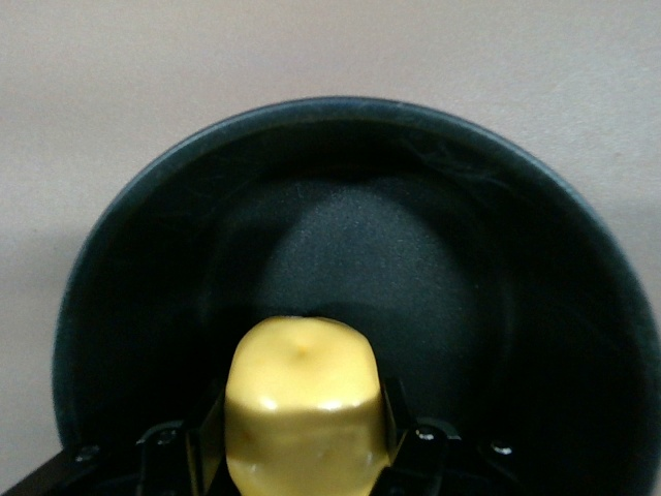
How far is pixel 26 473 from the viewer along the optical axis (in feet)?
0.731

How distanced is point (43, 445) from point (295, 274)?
0.572 feet

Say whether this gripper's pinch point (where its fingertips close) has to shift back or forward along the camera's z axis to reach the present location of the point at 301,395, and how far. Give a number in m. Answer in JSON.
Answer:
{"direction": "back", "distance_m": 0.033}

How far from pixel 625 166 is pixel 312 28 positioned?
0.483ft

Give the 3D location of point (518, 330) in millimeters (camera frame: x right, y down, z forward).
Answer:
(82, 36, 176)

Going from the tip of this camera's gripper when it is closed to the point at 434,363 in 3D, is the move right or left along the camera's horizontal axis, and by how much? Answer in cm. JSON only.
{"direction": "right", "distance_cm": 5.8}

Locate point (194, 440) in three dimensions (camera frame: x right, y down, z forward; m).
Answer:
(-0.041, 0.056, 0.117)

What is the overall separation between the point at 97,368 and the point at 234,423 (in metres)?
0.047

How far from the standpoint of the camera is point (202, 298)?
19.0cm

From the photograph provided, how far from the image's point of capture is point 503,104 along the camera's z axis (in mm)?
169

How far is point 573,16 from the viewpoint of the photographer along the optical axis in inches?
6.43

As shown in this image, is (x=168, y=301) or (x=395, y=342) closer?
(x=168, y=301)

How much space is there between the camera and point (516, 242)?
16.0 cm

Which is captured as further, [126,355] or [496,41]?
[496,41]

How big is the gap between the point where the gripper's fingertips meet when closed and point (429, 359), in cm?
6.1

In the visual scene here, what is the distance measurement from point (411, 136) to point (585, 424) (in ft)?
0.340

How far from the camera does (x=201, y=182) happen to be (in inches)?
5.11

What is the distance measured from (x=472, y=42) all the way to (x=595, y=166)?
0.074 m

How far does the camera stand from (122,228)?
11.2 cm

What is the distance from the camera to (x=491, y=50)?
16.8 cm

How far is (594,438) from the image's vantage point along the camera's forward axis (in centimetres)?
11.8

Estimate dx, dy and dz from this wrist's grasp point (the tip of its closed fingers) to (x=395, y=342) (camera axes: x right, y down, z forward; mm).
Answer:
(40, -16, 24)

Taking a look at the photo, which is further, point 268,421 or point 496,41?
point 496,41

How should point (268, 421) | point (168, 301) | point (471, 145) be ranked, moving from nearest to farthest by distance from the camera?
1. point (471, 145)
2. point (268, 421)
3. point (168, 301)

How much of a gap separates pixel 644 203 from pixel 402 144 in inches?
4.77

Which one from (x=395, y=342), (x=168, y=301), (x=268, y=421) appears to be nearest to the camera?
(x=268, y=421)

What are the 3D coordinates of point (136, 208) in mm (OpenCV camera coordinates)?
(-54, -11, 110)
